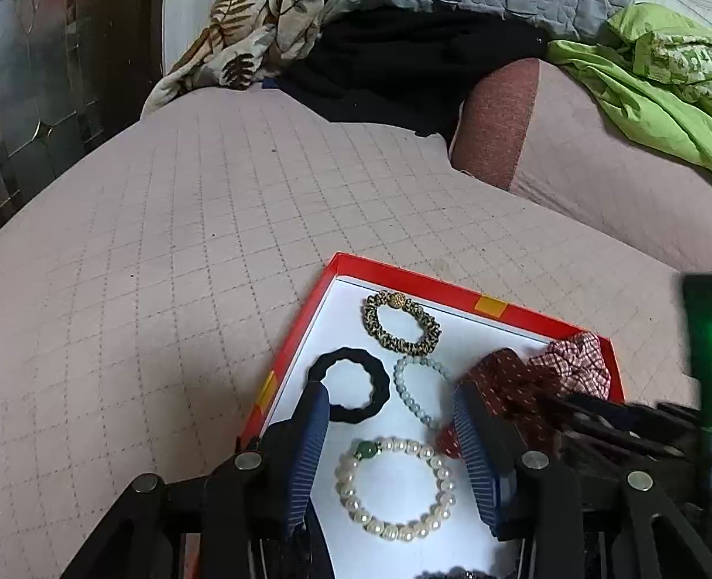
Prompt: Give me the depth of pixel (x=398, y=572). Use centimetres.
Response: approx. 15.4 cm

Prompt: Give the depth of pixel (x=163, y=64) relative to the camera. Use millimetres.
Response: approx. 771 mm

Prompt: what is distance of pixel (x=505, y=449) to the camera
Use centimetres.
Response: approx. 7.5 cm

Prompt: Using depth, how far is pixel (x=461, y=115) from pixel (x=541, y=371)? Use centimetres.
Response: approx. 46.5 cm

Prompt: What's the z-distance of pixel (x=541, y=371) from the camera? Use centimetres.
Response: approx. 22.4 cm

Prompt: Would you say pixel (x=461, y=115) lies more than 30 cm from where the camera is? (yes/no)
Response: yes

